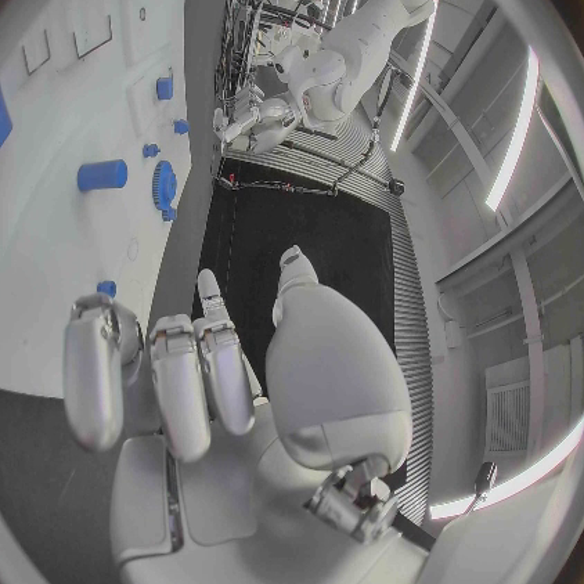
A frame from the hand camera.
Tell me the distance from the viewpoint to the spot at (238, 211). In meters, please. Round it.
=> Around 0.96 m.
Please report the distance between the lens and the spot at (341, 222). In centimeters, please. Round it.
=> Around 122 cm.
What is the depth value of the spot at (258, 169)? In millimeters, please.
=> Around 986 mm.
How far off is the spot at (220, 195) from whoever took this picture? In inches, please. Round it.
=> Around 37 in.
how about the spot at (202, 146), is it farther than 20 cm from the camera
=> Yes.
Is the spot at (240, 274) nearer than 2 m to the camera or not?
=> Yes.
